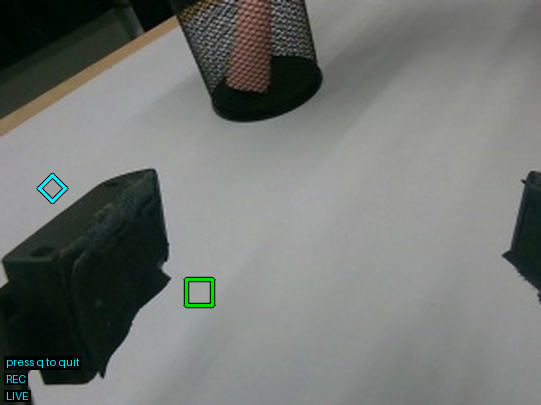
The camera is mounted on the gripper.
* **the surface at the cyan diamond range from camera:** 28 centimeters
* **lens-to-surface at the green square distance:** 18 centimeters
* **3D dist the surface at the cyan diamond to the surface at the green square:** 16 centimeters
